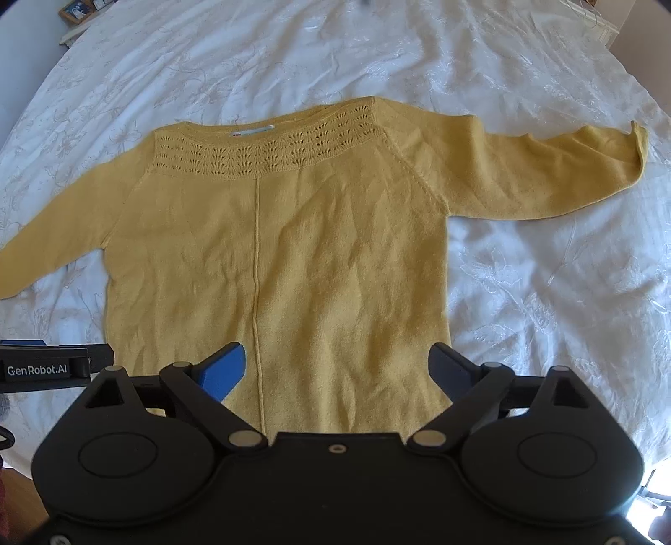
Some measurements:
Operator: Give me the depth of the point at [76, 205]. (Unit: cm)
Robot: 33.9 cm
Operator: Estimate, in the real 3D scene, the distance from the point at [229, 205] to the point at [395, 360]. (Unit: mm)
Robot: 245 mm
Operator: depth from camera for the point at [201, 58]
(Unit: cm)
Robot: 41.9 cm
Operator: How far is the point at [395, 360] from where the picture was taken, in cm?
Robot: 27.8 cm
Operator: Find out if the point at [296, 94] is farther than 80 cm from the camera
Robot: no
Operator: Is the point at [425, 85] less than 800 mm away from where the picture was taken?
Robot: yes
